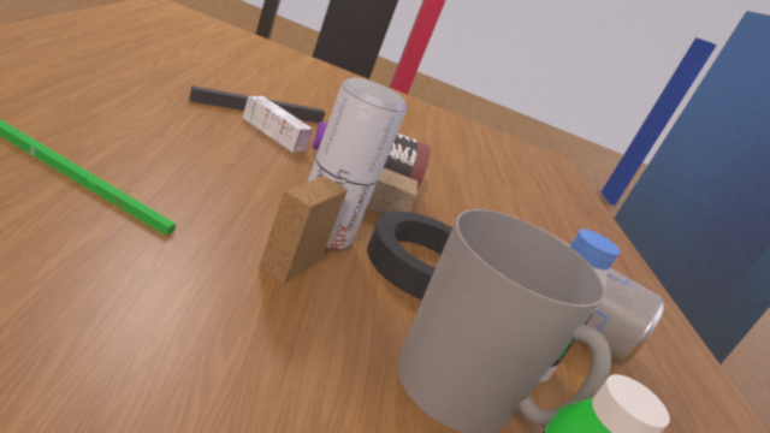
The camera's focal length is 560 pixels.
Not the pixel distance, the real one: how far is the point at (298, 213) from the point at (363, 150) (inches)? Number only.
3.0
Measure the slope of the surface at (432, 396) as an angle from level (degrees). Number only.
87
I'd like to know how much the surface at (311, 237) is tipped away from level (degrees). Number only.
90
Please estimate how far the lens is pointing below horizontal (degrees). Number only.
25
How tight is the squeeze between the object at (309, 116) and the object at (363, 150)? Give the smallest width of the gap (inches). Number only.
9.0
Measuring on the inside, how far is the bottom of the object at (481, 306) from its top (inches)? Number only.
4.1
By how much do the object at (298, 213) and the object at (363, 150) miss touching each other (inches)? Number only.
0.3
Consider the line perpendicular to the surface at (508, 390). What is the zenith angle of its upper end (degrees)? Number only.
86
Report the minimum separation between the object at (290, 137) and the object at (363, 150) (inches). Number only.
5.3
